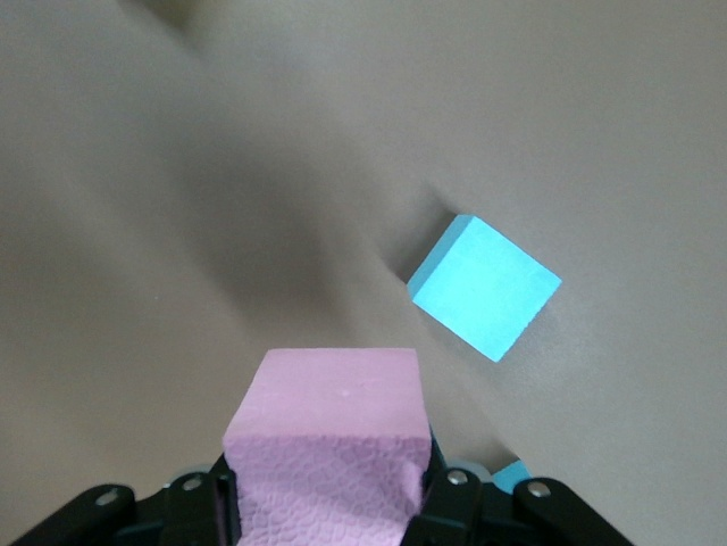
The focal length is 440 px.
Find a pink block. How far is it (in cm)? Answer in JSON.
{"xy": [326, 440], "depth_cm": 11.9}
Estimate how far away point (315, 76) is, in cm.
28.5
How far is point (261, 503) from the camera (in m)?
0.122
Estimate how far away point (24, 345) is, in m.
0.323
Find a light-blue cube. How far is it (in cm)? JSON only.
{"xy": [475, 283], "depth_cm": 24.2}
